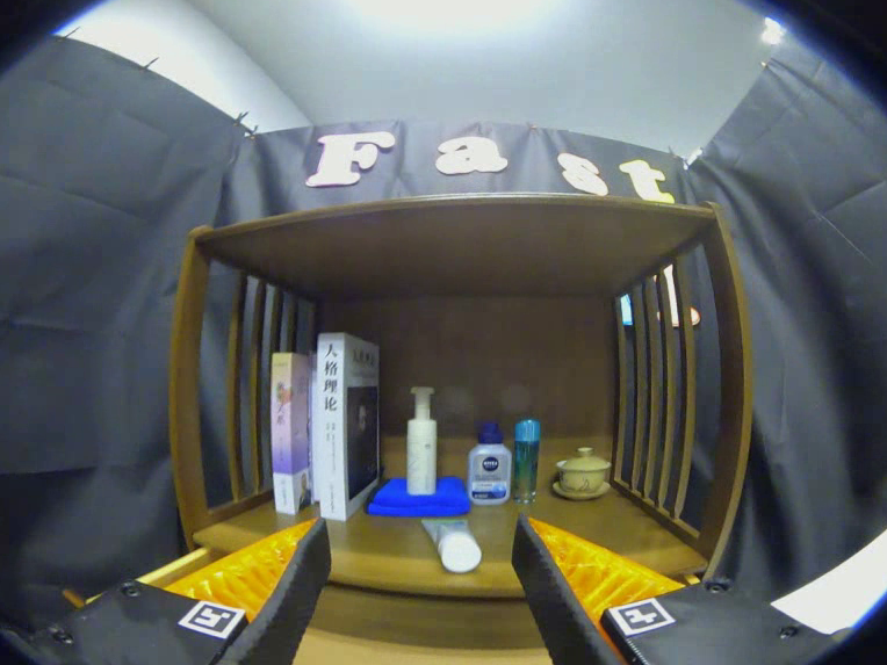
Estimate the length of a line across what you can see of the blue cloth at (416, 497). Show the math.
Real size ≈ 12.3 cm
Edge pixels: (371, 498), (466, 496)
Size in pixels = √((466 - 371)² + (498 - 496)²) = 95 px
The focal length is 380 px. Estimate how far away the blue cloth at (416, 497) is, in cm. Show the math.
Distance = focal length × real size / size in pixels = 380 × 12.3 / 95 = 49.2 cm
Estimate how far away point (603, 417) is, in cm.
57.8
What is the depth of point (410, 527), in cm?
41.7
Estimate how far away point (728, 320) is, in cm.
26.0
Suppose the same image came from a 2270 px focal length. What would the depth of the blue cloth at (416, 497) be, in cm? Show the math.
Distance = focal length × real size / size in pixels = 2270 × 12.3 / 95 = 293.9 cm
